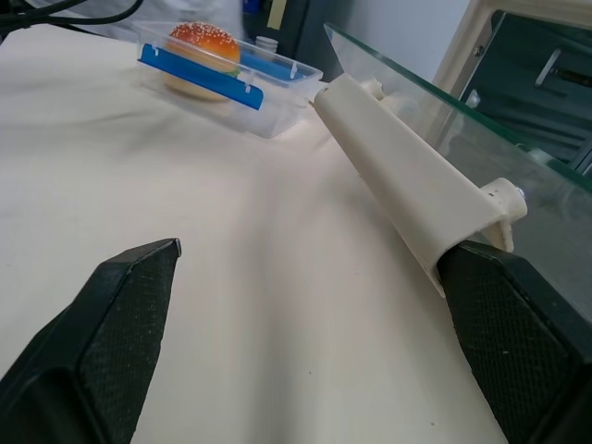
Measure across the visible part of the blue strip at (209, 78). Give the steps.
Physical span ~ 13.6 cm
Edges: (142, 51), (262, 100)
Apparent span = sqrt((262 - 142)**2 + (100 - 51)**2) = 130 px
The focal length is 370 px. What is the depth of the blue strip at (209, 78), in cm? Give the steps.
Distance = focal length * physical span / apparent span = 370 * 13.6 / 130 = 38.7 cm
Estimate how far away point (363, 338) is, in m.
0.198
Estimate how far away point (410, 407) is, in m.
0.169
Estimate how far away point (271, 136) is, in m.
0.402
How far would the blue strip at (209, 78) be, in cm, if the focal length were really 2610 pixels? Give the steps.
Distance = focal length * physical span / apparent span = 2610 * 13.6 / 130 = 273.0 cm
